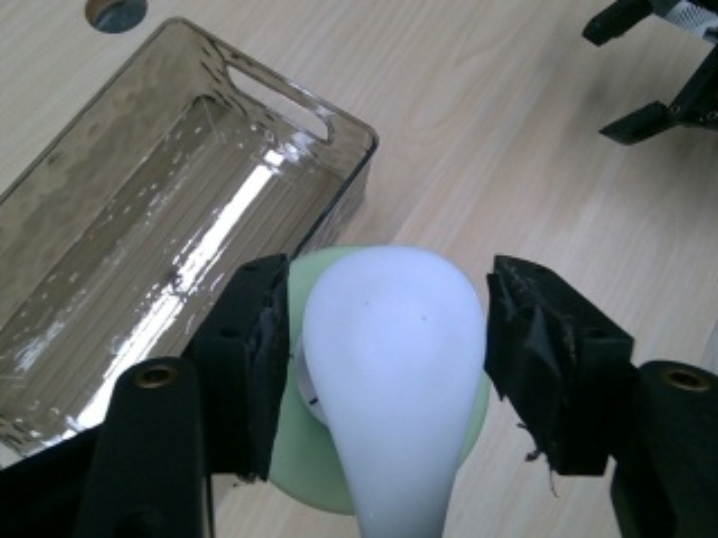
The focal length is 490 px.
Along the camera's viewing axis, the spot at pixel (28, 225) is 286 millimetres out.
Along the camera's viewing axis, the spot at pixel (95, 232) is 335 millimetres out.
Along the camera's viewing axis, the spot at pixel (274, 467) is 135 millimetres out.
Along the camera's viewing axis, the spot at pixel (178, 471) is 53 millimetres out.
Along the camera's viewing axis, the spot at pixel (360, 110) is 377 millimetres out.
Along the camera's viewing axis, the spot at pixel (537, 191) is 369 millimetres out.
